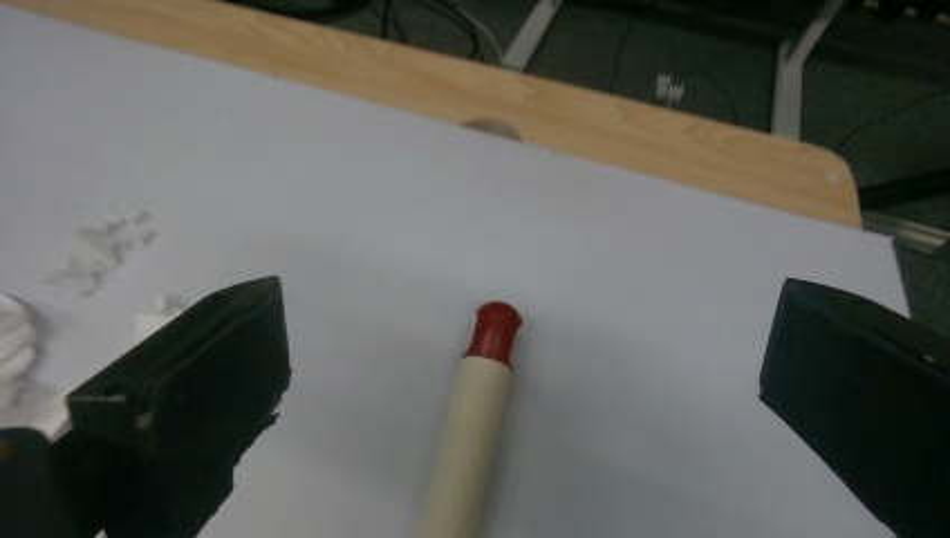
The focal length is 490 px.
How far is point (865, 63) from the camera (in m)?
1.484
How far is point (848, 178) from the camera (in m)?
0.338
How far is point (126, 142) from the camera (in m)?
0.295
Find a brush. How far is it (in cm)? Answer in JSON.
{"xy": [478, 431], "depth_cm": 19.2}
